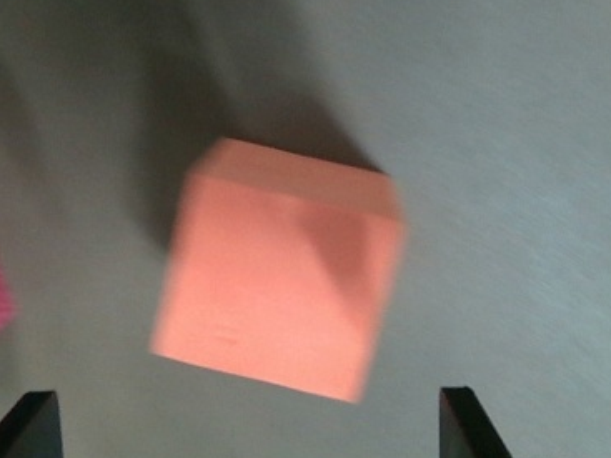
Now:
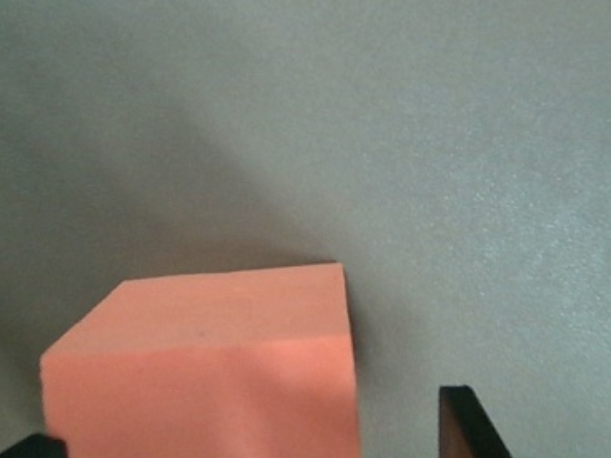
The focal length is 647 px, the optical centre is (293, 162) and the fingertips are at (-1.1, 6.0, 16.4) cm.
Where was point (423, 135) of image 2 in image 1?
[481, 104]
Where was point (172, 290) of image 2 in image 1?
[269, 156]
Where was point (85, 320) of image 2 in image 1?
[208, 154]
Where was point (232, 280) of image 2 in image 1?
[312, 163]
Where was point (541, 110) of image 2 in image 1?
[574, 116]
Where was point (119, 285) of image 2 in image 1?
[228, 137]
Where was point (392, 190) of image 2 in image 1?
[443, 137]
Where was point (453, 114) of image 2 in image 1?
[508, 95]
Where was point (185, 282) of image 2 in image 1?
[278, 151]
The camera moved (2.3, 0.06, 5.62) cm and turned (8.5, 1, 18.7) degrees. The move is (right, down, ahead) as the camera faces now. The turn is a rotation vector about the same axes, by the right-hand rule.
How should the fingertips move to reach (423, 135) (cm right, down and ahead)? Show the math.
In image 1: (481, 104)
Lens distortion: small
With the camera's turn undone = (481, 104) rotated by (-8.5, -1, -18.7) degrees = (455, 144)
Disparity in x = 455 − 423 = 32 px
Pixels from centre = 455 − 293 = 162 px
Depth = (focal length × move right − pixels from centre × move ahead) ÷ disparity = (647 × 2.3 − 162 × 5.62) ÷ 32 = (1488.1 − 910.44) ÷ 32 = 577.66 ÷ 32 = 18.1 cm
Right of the camera = (x − centre x) × depth ÷ focal length = (423 − 293) × 18.1 ÷ 647 = 3.6 cm
Down from the camera = (y − centre y) × depth ÷ focal length = (135 − 162) × 18.1 ÷ 647 = -0.8 cm
From the fingertips = (right, down, depth) − fingertips = (3.6, -0.8, 18.1) − (-1.1, 6.0, 16.4) = (4.7, -6.8, 1.7) cm
Between the fingers? no
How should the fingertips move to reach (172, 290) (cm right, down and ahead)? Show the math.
In image 1: (269, 156)
Lens distortion: small
With the camera's turn undone = (269, 156) rotated by (-8.5, -1, -18.7) degrees = (273, 261)
Disparity in x = 273 − 172 = 101 px
Pixels from centre = 273 − 293 = -20 px
Depth = (focal length × move right − pixels from centre × move ahead) ÷ disparity = (647 × 2.3 − (-20) × 5.62) ÷ 101 = (1488.1 − (-112.4)) ÷ 101 = 1600.5 ÷ 101 = 15.8 cm
Right of the camera = (x − centre x) × depth ÷ focal length = (172 − 293) × 15.8 ÷ 647 = -3.0 cm
Down from the camera = (y − centre y) × depth ÷ focal length = (290 − 162) × 15.8 ÷ 647 = 3.1 cm
From the fingertips = (right, down, depth) − fingertips = (-3.0, 3.1, 15.8) − (-1.1, 6.0, 16.4) = (-1.9, -2.9, -0.6) cm
Between the fingers? no
